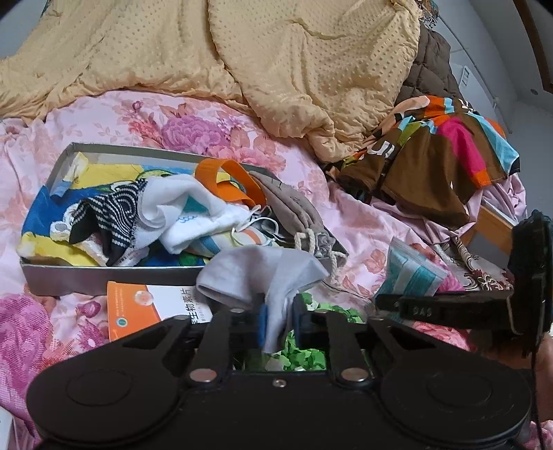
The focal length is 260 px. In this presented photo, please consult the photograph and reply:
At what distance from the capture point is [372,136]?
609 millimetres

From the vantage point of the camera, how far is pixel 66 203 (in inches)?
8.48

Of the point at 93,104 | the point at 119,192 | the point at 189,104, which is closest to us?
the point at 119,192

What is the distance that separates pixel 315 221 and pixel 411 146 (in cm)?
37.1

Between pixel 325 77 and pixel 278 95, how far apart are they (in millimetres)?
269

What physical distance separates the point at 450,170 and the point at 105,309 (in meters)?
0.612

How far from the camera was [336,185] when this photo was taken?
59.6 cm

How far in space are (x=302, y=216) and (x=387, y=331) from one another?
0.234 metres

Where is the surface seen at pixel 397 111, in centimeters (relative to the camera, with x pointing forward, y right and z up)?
(58.4, 31.7, 34.1)

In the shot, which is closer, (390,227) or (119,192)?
(119,192)

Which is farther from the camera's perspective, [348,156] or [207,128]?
[348,156]

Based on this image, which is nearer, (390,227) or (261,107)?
(390,227)

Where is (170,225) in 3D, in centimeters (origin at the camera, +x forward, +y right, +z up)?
(22.1, -10.0, 1.2)

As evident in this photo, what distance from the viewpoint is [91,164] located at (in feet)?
0.990

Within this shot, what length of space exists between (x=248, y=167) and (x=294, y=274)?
0.360 metres

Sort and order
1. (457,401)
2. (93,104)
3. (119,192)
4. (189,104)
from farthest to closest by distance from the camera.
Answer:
(189,104)
(93,104)
(119,192)
(457,401)

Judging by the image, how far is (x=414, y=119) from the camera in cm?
56.0

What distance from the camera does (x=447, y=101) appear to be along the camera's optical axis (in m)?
0.555

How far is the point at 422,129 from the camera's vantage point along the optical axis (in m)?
0.497

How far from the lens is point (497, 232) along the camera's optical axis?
0.429 metres

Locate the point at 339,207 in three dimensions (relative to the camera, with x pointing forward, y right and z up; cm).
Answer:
(56.0, 13.2, 7.0)

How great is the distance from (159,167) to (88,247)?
0.771 ft

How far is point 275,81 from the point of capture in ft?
2.045
